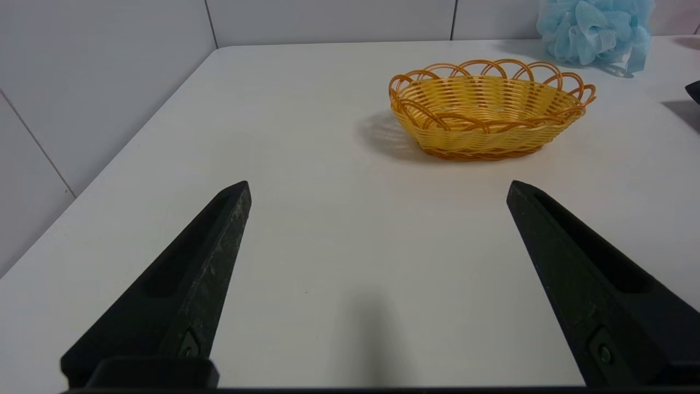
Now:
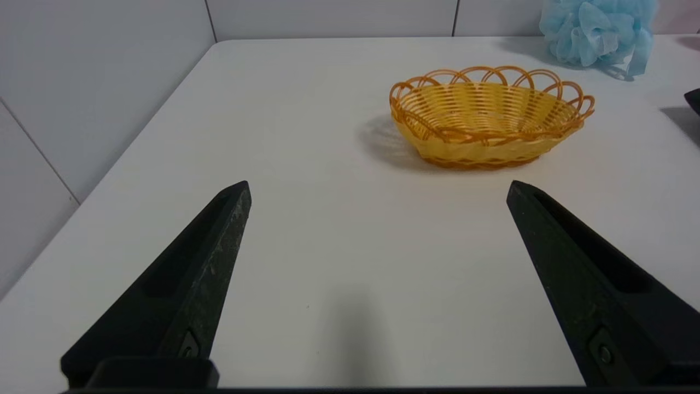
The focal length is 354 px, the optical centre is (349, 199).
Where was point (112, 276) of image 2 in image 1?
[106, 265]
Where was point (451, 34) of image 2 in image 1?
[450, 37]
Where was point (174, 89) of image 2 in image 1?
[175, 91]
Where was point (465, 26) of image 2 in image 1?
[463, 30]
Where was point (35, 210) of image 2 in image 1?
[29, 200]
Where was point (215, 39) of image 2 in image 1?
[216, 45]
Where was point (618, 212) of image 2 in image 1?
[625, 199]
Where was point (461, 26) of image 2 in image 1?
[459, 30]
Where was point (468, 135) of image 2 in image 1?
[468, 122]
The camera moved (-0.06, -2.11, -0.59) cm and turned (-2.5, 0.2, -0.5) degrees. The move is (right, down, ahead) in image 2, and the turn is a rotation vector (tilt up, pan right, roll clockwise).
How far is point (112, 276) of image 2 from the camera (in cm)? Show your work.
Match in image 1: (106, 265)
Lens distortion: small
With the camera's turn undone = (106, 265) rotated by (2.5, -0.2, 0.5) degrees = (105, 247)
Shift in y = 247 - 276 = -29 px
Pixels from centre = 247 - 199 = 48 px
Depth = (focal length · move down - pixels from centre · move ahead) / shift = (354 · (-2.11) - 48 · (-0.59)) / (-29) = (-746.94 - (-28.32)) / (-29) = -718.62 / (-29) = 24.8 cm
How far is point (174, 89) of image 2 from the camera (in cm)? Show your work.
Match in image 1: (175, 91)
Lens distortion: small
With the camera's turn undone = (175, 91) rotated by (2.5, -0.2, 0.5) degrees = (172, 72)
Shift in y = 72 - 89 = -17 px
Pixels from centre = 72 - 199 = -127 px
Depth = (focal length · move down - pixels from centre · move ahead) / shift = (354 · (-2.11) - (-127) · (-0.59)) / (-17) = (-746.94 - 74.93) / (-17) = -821.87 / (-17) = 48.3 cm
